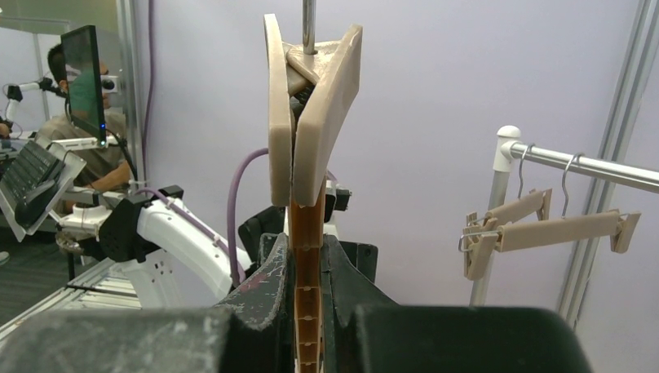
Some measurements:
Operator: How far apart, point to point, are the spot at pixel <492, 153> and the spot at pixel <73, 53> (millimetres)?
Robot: 892 mm
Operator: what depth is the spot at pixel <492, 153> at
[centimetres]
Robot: 74.8 cm
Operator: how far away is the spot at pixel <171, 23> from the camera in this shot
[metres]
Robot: 0.752 m
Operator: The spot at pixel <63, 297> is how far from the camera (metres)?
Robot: 0.956 m
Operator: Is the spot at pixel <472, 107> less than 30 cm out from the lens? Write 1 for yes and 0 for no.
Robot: 0
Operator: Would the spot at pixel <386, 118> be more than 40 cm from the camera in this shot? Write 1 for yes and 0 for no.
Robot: 1
